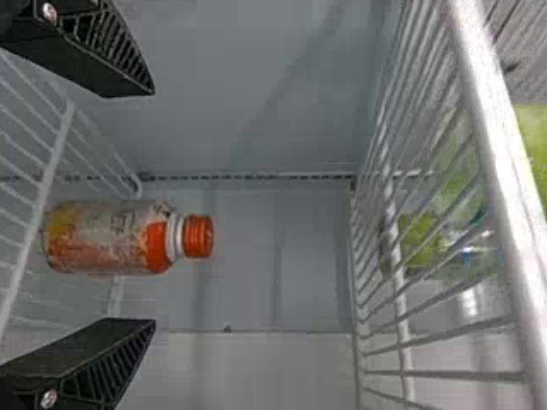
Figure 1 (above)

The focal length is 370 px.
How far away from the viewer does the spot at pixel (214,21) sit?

10.6 in

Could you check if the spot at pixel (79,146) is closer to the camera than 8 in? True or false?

False

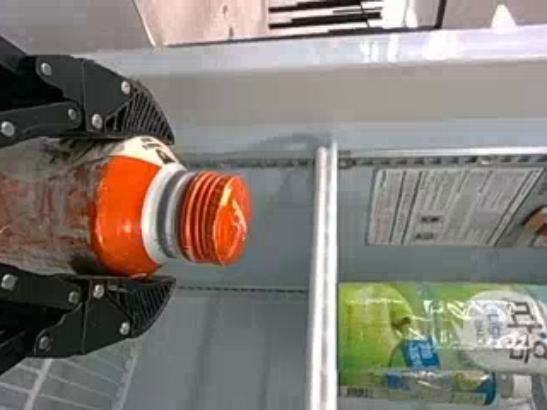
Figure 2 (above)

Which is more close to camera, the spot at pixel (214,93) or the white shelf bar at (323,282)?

The white shelf bar at (323,282)

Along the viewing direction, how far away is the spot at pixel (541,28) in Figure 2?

9.1 in

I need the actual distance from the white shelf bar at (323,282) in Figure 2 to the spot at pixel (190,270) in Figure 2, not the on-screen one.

14.1 in

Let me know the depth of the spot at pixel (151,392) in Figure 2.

20.9 in

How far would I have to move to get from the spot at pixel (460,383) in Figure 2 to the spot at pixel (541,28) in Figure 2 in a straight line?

11.5 in

